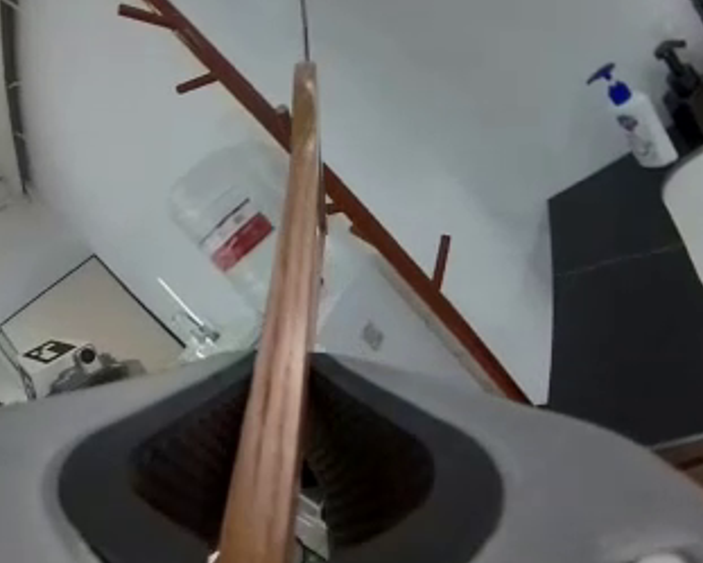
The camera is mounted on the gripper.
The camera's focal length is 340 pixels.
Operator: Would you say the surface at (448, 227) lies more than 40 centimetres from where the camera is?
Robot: Yes.
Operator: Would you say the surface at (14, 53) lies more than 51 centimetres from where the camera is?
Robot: Yes.
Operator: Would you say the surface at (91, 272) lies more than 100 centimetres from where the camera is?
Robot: Yes.
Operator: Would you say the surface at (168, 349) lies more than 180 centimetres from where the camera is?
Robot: Yes.
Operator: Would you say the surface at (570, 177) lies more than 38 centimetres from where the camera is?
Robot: Yes.
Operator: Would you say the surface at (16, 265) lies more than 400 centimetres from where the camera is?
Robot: No.
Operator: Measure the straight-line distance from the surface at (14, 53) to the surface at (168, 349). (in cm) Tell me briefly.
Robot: Roughly 220 centimetres in a straight line.
